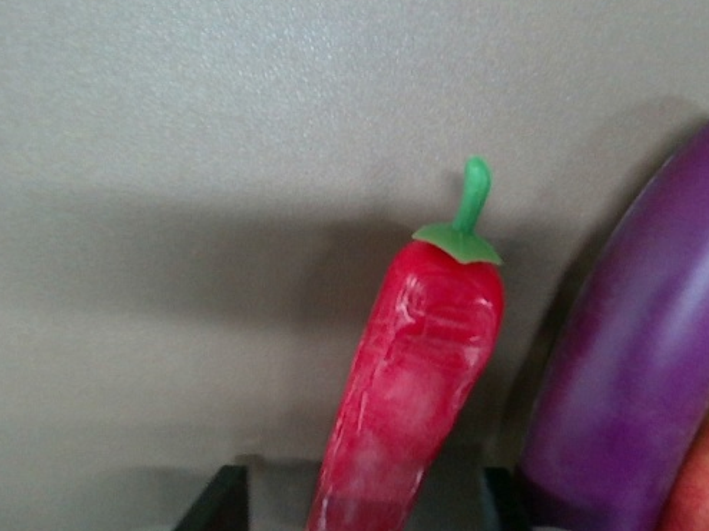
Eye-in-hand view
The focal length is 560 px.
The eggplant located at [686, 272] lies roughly 10.7 cm from the fingertips.
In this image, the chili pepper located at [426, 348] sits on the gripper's right.
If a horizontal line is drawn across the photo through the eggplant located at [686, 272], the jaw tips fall below it.
